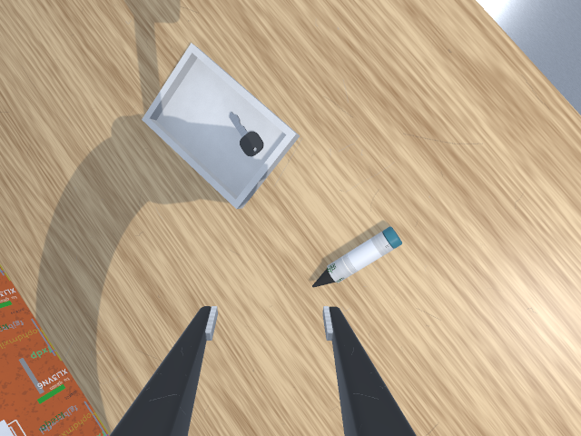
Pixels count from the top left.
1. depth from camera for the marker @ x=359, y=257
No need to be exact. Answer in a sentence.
The depth is 30 centimetres.
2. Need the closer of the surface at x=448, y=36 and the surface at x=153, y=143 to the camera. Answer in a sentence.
The surface at x=448, y=36 is closer.
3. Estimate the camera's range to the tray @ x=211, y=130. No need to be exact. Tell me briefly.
35 centimetres, roughly.
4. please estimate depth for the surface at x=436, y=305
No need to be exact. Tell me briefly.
Approximately 31 centimetres.
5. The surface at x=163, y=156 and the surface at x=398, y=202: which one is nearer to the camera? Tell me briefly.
The surface at x=398, y=202, by the look of it.
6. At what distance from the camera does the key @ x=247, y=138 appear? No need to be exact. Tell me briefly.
Around 34 centimetres.
